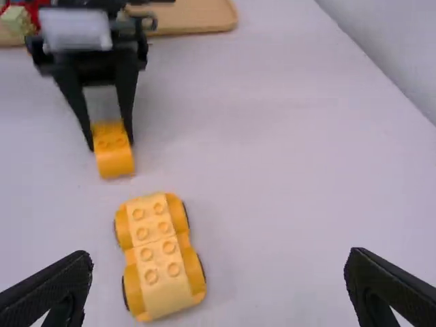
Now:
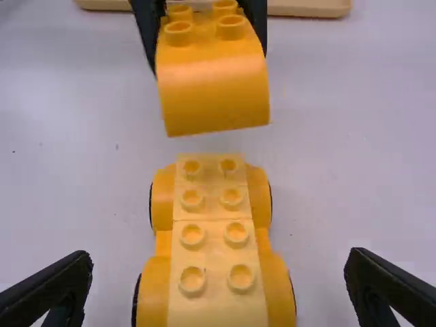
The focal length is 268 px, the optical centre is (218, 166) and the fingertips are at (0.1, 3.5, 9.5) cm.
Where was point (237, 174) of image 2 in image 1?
[163, 211]
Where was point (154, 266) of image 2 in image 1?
[129, 270]
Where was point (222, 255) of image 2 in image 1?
[162, 260]
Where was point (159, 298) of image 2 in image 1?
[136, 288]
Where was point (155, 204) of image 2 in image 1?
[120, 233]
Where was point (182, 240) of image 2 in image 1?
[141, 257]
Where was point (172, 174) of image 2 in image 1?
[125, 214]
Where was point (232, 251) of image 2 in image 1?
[167, 257]
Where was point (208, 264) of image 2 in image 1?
[157, 266]
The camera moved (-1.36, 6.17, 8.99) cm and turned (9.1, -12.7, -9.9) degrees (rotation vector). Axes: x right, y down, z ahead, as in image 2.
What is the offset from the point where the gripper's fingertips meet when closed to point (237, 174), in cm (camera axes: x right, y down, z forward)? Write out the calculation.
Match in image 1: (163, 211)
Lens distortion: small
Without the rotation = (163, 211) rotated by (-9.1, 12.7, 9.9) degrees = (211, 249)
Shift in y = 249 - 174 = 75 px
Pixels from centre = 249 - 166 = 83 px
Depth = (focal length * move down - pixels from centre * move ahead) / shift = (268 * 6.17 - 83 * 8.99) / 75 = (1653.56 - 746.17) / 75 = 907.39 / 75 = 12.1 cm
Right of the camera = (x - centre x) * depth / focal length = (237 - 218) * 12.1 / 268 = 0.9 cm
Down from the camera = (y - centre y) * depth / focal length = (174 - 166) * 12.1 / 268 = 0.4 cm
Offset = (right, down, depth) - fingertips = (0.9, 0.4, 12.1) - (0.1, 3.5, 9.5) = (0.8, -3.1, 2.6) cm
Is that point where the fingertips would close? no
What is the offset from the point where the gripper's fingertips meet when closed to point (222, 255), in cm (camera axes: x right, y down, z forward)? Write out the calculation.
Match in image 1: (162, 260)
Lens distortion: small
Without the rotation = (162, 260) rotated by (-9.1, 12.7, 9.9) degrees = (201, 301)
Shift in y = 301 - 255 = 46 px
Pixels from centre = 301 - 166 = 135 px
Depth = (focal length * move down - pixels from centre * move ahead) / shift = (268 * 6.17 - 135 * 8.99) / 46 = (1653.56 - 1213.65) / 46 = 439.91 / 46 = 9.6 cm
Right of the camera = (x - centre x) * depth / focal length = (222 - 218) * 9.6 / 268 = 0.1 cm
Down from the camera = (y - centre y) * depth / focal length = (255 - 166) * 9.6 / 268 = 3.2 cm
Offset = (right, down, depth) - fingertips = (0.1, 3.2, 9.6) - (0.1, 3.5, 9.5) = (0.0, -0.3, 0.1) cm
Is that point where the fingertips would close? yes
